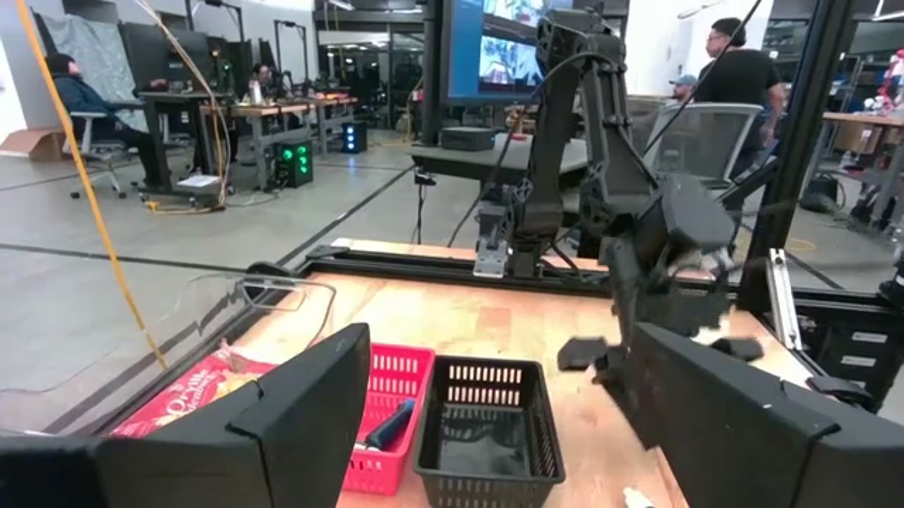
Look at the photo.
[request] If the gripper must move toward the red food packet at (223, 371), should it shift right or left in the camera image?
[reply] left
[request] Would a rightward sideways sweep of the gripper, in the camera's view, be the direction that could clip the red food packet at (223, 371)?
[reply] no
